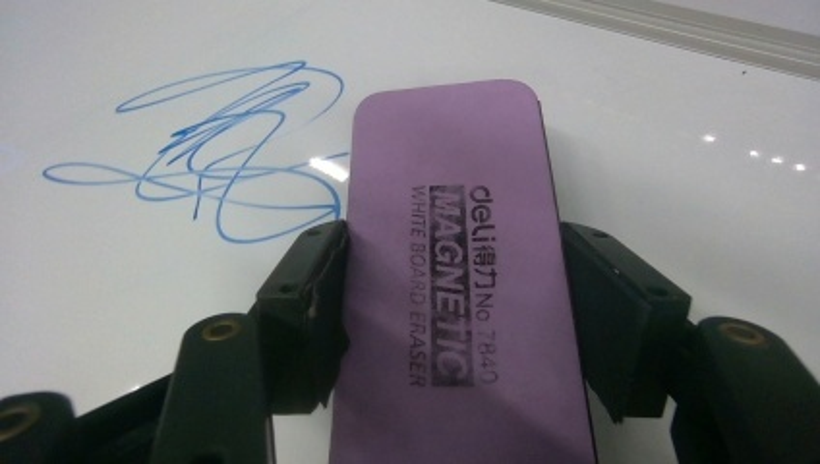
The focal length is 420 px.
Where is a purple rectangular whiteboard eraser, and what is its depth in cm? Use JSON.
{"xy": [459, 385], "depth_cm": 7.5}
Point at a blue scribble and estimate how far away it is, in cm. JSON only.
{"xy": [281, 95], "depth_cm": 16.1}
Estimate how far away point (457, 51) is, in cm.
15.8
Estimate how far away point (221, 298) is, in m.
0.132
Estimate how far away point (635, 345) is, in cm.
6.6
